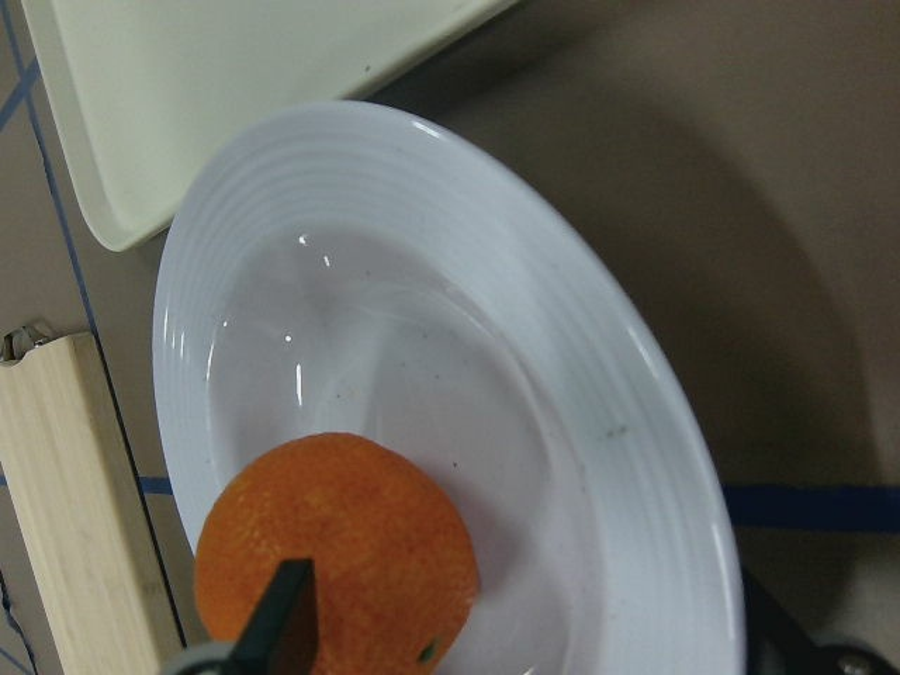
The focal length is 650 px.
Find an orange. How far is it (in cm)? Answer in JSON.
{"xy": [335, 499], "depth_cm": 16.0}
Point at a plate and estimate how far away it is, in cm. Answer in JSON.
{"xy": [363, 280], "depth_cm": 18.8}
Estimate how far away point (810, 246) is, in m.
0.125
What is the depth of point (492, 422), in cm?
17.9
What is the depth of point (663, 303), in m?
0.146
